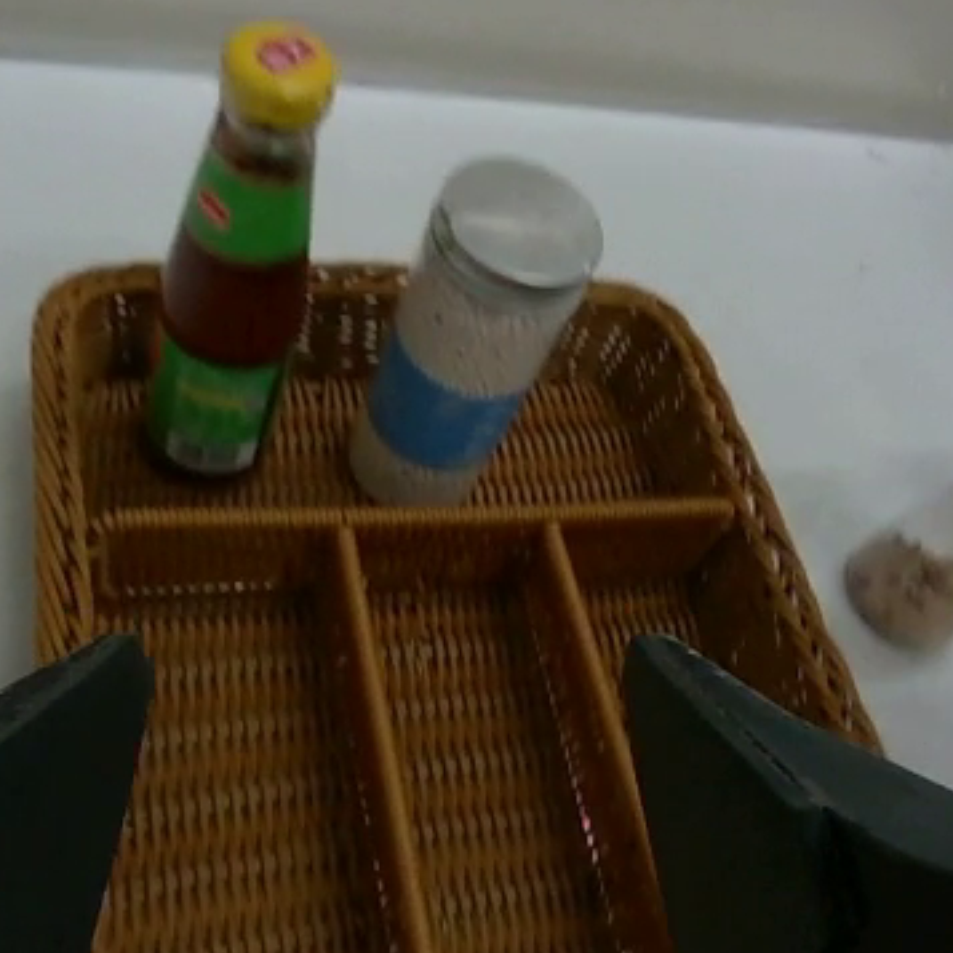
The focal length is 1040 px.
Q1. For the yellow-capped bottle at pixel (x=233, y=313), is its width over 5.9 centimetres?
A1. no

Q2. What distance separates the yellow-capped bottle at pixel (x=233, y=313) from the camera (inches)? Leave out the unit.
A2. 13.7

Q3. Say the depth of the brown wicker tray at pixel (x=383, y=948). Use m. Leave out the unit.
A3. 0.352

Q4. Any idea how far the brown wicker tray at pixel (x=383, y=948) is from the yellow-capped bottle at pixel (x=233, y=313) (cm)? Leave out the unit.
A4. 22.0

